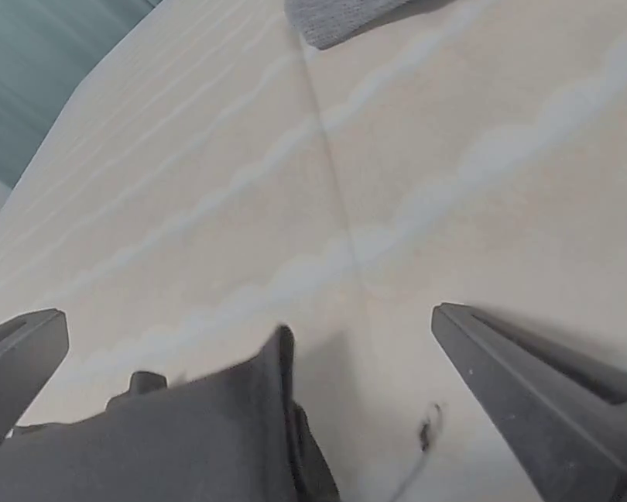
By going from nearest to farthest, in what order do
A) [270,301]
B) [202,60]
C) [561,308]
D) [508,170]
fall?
[561,308] → [508,170] → [270,301] → [202,60]

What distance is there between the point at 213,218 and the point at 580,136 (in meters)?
0.170

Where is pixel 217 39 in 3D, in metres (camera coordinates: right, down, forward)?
(-0.099, -0.223, 0.379)

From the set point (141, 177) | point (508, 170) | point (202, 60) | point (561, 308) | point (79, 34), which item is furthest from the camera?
point (79, 34)

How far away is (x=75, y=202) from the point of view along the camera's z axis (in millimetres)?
402

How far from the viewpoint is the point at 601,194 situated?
0.099 metres

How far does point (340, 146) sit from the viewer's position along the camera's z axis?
0.175 m

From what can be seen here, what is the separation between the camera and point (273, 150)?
0.207 meters

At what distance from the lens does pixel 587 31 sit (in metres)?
0.116

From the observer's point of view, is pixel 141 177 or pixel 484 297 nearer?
pixel 484 297

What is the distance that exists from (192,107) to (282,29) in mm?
106

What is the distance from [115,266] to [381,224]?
19.5 centimetres

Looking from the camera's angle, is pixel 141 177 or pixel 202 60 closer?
pixel 141 177

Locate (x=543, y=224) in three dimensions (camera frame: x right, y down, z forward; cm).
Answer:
(6.4, -0.4, 10.8)

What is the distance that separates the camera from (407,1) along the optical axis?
0.170 meters

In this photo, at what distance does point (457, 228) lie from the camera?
125 millimetres

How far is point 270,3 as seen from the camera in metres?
0.324

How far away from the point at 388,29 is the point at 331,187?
9.6 centimetres

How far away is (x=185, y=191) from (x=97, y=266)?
98 millimetres

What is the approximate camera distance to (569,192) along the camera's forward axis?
0.347 ft

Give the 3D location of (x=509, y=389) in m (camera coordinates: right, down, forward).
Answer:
(0.038, 0.028, 0.078)

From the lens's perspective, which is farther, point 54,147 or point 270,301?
point 54,147
